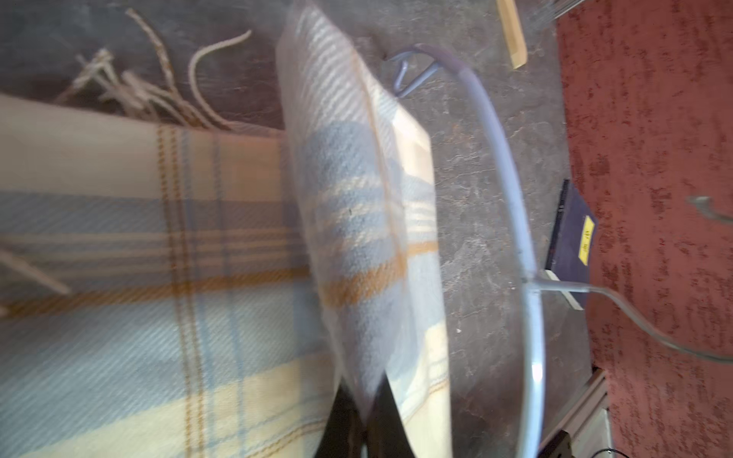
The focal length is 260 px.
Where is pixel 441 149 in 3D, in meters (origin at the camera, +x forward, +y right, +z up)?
(0.299, 0.091, 0.085)

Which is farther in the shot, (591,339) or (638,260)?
(591,339)

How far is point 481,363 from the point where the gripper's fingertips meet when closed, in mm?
283

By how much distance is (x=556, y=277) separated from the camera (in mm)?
424

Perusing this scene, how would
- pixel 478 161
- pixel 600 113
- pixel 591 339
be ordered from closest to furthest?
pixel 478 161 < pixel 600 113 < pixel 591 339

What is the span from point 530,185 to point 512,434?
0.337 metres

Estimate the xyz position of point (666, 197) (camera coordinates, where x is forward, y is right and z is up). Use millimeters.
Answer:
(449, 531, 49)

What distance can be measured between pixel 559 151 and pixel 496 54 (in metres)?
0.226

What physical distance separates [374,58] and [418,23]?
90mm

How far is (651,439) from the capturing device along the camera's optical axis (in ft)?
1.588

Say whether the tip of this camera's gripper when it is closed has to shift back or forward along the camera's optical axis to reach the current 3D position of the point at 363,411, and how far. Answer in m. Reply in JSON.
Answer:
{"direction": "back", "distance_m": 0.021}

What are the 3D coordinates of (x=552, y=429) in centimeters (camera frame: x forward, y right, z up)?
(40.0, 29.6, -29.4)

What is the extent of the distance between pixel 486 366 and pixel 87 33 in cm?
43.9

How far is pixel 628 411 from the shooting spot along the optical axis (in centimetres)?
50.7

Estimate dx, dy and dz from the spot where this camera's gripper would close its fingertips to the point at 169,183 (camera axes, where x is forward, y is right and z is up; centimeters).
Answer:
(4.5, -10.6, 7.3)

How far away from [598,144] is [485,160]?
0.363m

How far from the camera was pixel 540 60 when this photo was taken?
1.527 ft

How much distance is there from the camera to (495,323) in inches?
13.22

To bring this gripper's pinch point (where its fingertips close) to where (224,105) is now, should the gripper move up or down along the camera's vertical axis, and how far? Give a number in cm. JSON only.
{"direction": "up", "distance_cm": 12.9}

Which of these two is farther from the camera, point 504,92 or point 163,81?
point 504,92

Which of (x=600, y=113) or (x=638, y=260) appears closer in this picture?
(x=638, y=260)

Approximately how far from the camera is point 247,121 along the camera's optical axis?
0.184 m

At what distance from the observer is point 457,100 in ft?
1.059

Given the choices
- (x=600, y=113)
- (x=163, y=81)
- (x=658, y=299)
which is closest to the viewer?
(x=163, y=81)

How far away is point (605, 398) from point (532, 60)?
64.1 cm

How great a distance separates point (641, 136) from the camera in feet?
1.538

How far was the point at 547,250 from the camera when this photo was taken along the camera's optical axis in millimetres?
433
